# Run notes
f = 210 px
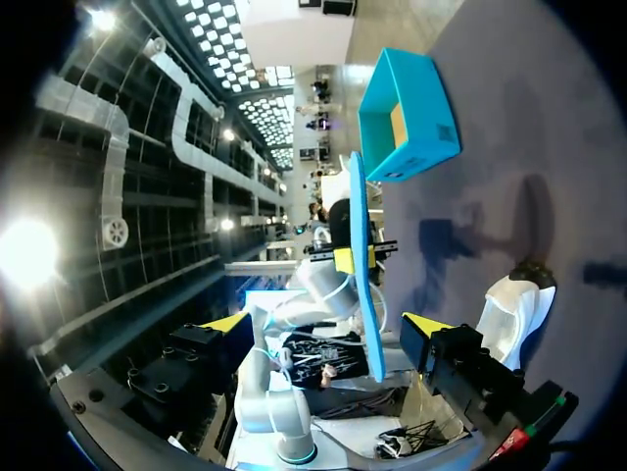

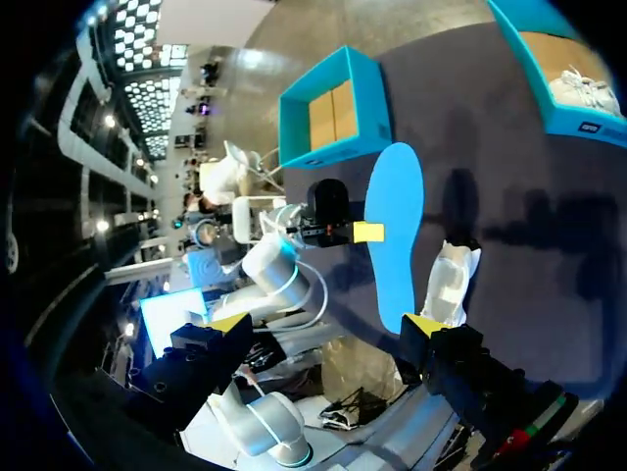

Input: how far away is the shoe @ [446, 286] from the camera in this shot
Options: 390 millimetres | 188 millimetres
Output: 390 millimetres
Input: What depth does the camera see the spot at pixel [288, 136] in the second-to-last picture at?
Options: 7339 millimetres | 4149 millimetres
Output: 7339 millimetres
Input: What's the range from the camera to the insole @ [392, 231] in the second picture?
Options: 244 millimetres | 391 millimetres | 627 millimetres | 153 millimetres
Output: 244 millimetres
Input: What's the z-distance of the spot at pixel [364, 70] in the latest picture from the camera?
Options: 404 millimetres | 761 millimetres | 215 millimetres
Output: 404 millimetres
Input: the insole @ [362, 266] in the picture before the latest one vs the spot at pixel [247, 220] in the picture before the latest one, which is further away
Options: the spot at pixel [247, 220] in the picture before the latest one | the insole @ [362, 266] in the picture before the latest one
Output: the spot at pixel [247, 220] in the picture before the latest one
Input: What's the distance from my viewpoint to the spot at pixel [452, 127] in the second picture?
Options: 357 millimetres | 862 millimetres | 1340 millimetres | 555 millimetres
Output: 357 millimetres
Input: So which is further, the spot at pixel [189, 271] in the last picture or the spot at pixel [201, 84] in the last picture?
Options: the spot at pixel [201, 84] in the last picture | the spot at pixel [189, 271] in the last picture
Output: the spot at pixel [201, 84] in the last picture
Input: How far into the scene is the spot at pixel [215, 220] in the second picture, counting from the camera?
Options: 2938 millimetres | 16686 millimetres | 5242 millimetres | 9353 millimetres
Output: 2938 millimetres
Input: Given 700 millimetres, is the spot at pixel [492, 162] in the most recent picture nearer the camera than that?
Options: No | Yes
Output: Yes
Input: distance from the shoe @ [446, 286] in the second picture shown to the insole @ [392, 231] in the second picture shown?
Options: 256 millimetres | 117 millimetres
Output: 256 millimetres
